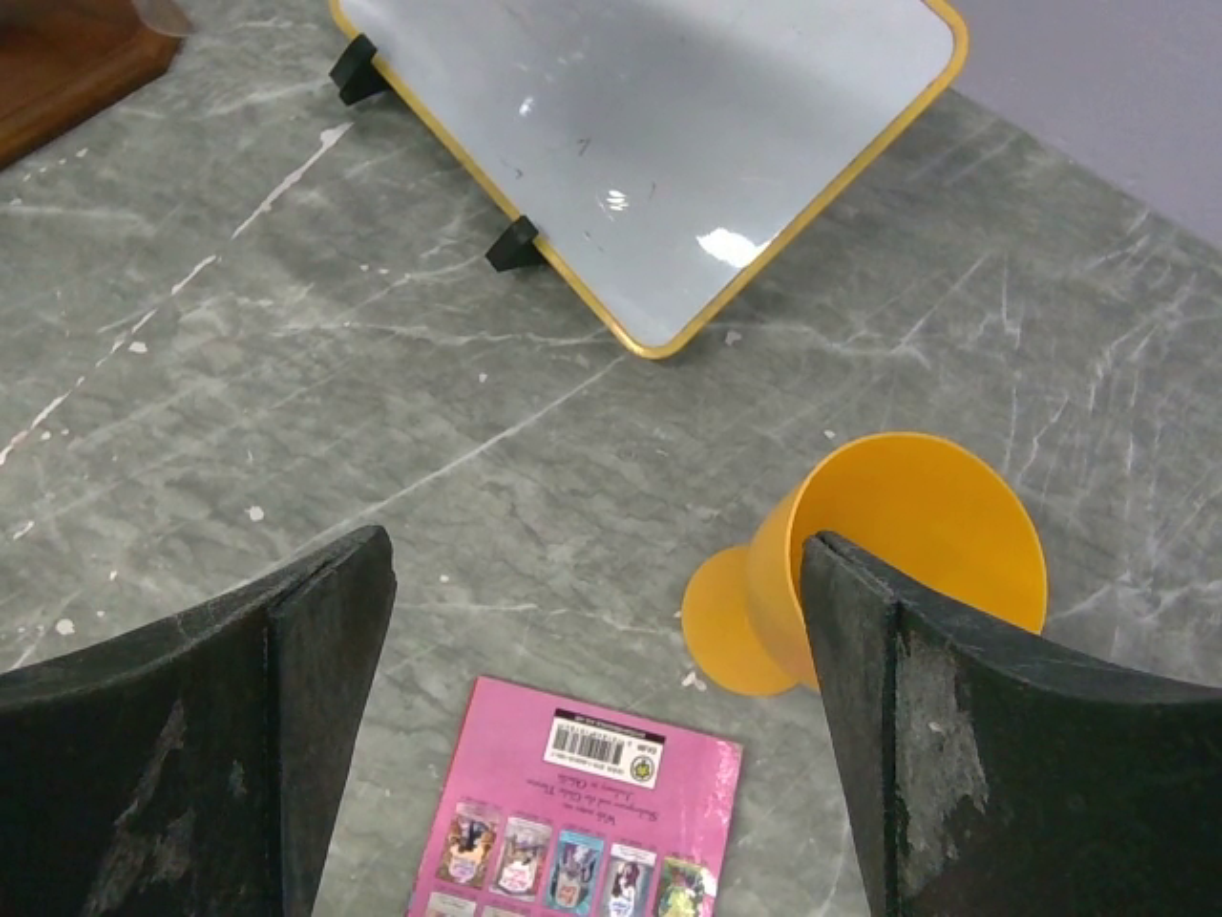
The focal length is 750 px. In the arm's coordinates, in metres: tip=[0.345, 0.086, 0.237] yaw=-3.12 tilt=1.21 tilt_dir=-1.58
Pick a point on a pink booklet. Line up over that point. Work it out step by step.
Pink booklet: at (583, 810)
Going straight down, the gripper lands at: (571, 639)
Error right in the image ≈ 0.007 m
Error up in the image ≈ -0.075 m
Image right, in the arm's axes = (cos(yaw), sin(yaw)) = (cos(-3.12), sin(-3.12)) = (-1.000, -0.022)
Image up, in the arm's axes = (-sin(yaw), cos(yaw)) = (0.022, -1.000)
Move = error right · image right + error up · image up = 0.007 · (-1.000, -0.022) + (-0.075) · (0.022, -1.000) = (-0.009, 0.075) m
Target = tip + move = (0.345, 0.086) + (-0.009, 0.075) = (0.336, 0.161) m
Length of the move = √((-0.009)² + 0.075²) = 0.076 m
Lined up before moving (within 0.02 m)? 0.076 ≥ 0.02, so no
